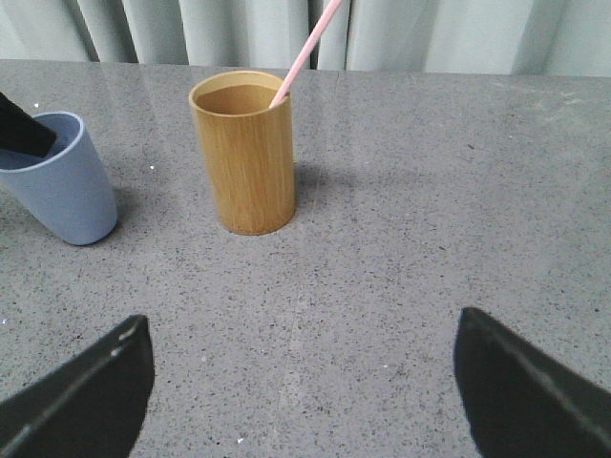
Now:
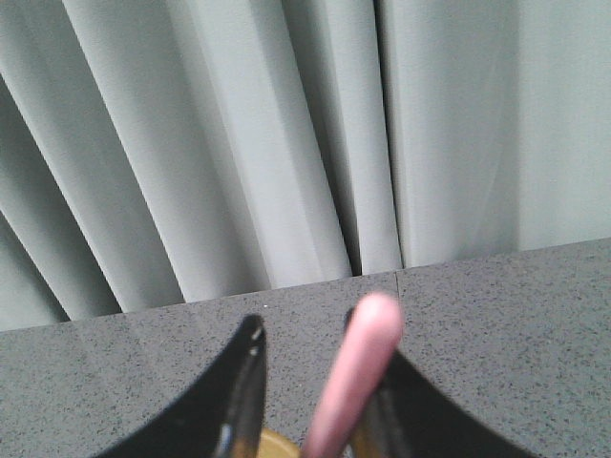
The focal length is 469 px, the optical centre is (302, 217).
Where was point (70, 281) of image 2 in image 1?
[104, 30]
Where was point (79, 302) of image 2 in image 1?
[109, 49]
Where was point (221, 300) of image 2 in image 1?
[216, 68]
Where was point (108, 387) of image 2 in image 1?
[141, 100]
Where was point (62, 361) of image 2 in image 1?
[103, 82]
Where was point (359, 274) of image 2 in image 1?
[314, 68]
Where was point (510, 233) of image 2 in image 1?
[419, 61]
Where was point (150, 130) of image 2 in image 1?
out of view
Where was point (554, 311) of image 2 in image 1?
[421, 102]
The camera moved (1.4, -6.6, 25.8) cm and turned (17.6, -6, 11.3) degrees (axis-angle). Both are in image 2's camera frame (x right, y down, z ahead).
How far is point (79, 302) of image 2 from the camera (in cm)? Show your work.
In image 1: (109, 49)
Lens distortion: small
Corrected for the turn = (109, 49) rotated by (-17.6, 6, -11.3) degrees = (159, 235)
Parallax in x = 159 − 79 = 80 px
Pixels from centre = 159 − 302 = -143 px
Depth = (focal length × move right − pixels from centre × move ahead) ÷ parallax = (469 × 1.4 − (-143) × 25.8) ÷ 80 = (656.6 − (-3689.4)) ÷ 80 = 4346 ÷ 80 = 54.3 cm
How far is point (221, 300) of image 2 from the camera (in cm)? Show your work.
In image 1: (216, 68)
Lens distortion: small
Corrected for the turn = (216, 68) rotated by (-17.6, 6, -11.3) degrees = (256, 231)
Parallax in y = 231 − 300 = -69 px
Pixels from centre = 231 − 217 = 14 px
Depth = (focal length × move down − pixels from centre × move ahead) ÷ parallax = (469 × (-6.6) − 14 × 25.8) ÷ (-69) = (-3095.4 − 361.2) ÷ (-69) = -3456.6 ÷ (-69) = 50.1 cm
